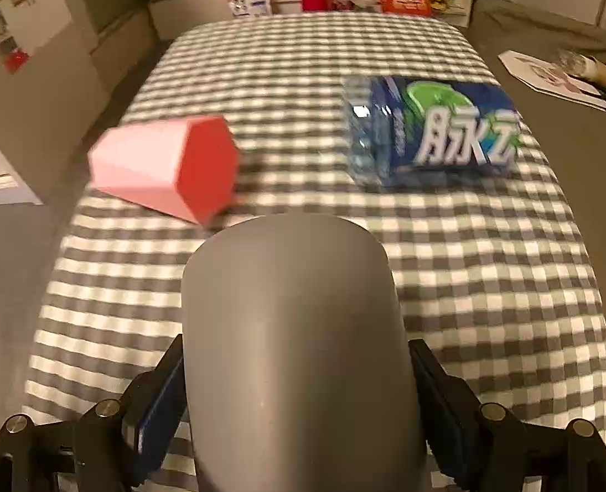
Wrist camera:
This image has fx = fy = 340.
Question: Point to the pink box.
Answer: 169,168

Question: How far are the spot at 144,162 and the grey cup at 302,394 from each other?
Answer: 16.8 cm

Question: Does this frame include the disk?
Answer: no

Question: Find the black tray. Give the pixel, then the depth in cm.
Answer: not in the image

